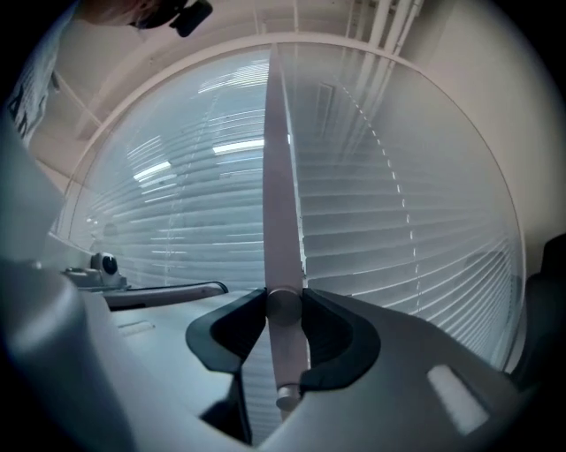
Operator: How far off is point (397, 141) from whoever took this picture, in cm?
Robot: 20.9 cm
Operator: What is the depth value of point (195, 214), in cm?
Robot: 19.1 cm
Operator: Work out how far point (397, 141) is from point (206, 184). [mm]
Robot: 394 mm
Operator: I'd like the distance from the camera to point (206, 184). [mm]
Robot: 205 mm
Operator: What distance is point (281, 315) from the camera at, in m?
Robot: 0.093 m
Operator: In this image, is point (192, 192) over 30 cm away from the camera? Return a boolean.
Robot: false
